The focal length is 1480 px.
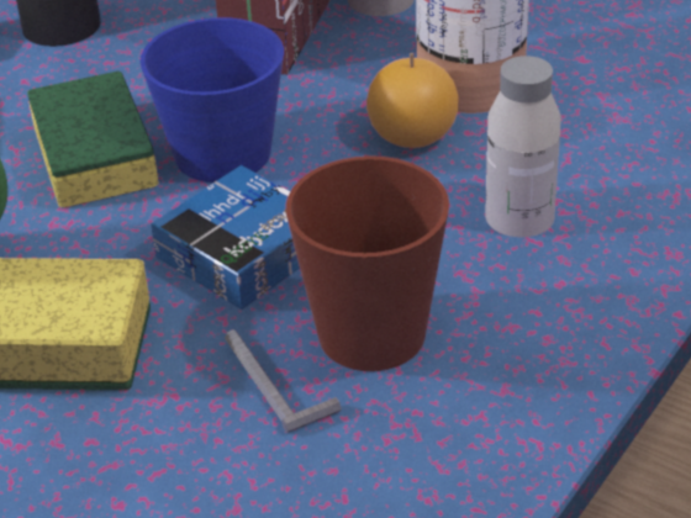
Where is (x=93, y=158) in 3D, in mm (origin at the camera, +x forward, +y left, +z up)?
(938, 160, 64)

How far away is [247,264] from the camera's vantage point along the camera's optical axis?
85.6 centimetres

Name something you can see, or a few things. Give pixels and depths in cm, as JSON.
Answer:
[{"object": "cup", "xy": [369, 289], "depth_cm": 77.3}, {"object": "sponge", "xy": [93, 138], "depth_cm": 95.4}, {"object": "hex key", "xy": [273, 392], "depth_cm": 80.4}]

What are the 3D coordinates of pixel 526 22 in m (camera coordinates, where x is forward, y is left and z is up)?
(0.997, -0.122, 0.160)

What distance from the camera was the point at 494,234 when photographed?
91.3 cm

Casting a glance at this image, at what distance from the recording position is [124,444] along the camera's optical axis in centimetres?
78.9

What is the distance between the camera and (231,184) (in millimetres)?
916

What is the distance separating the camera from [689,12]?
3.625 ft

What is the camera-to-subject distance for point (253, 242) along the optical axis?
2.860 ft

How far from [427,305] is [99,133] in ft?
0.900

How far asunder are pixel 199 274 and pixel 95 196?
0.370 ft

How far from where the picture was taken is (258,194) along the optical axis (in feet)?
2.977

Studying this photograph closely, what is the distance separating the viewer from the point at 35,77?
42.19 inches
